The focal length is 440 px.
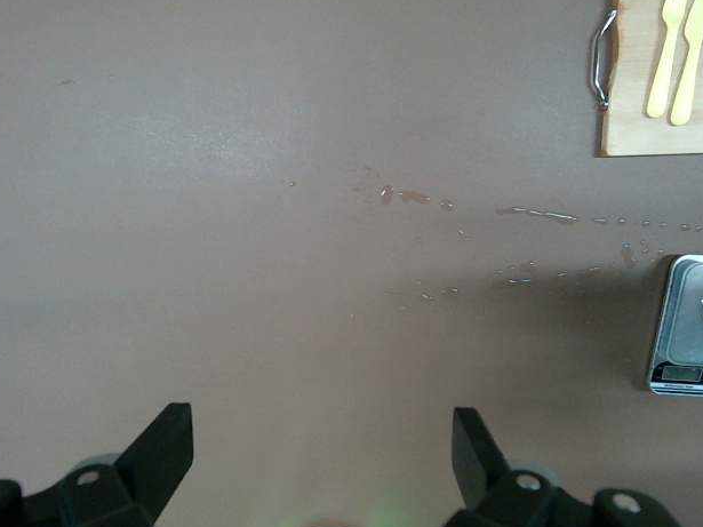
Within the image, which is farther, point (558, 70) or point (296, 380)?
point (296, 380)

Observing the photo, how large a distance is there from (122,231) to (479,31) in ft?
1.766

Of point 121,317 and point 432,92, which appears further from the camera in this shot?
point 121,317

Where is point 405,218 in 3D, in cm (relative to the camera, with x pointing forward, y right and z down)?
(60.1, 7.3, -6.0)

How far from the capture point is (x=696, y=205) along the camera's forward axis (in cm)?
59.3

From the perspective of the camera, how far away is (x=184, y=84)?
567mm

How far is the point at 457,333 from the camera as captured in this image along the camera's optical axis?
63.4 cm

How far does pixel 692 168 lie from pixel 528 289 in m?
0.263

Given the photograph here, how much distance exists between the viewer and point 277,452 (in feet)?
2.217

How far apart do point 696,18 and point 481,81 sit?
25.6 cm

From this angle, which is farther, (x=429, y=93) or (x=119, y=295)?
(x=119, y=295)

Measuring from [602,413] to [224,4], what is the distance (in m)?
0.773

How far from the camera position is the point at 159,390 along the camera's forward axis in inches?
25.84

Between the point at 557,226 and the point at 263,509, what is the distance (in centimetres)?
61.6

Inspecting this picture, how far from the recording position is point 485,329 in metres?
0.633

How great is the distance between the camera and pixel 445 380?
2.131 feet

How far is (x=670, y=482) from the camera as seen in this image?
2.234 feet

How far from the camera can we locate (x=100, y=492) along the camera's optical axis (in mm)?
99

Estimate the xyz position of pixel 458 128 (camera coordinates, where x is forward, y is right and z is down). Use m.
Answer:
(0.575, 0.140, -0.175)

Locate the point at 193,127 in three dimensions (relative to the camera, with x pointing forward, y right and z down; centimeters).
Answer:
(57.8, -20.6, -17.8)

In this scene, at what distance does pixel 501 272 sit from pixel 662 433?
0.362m
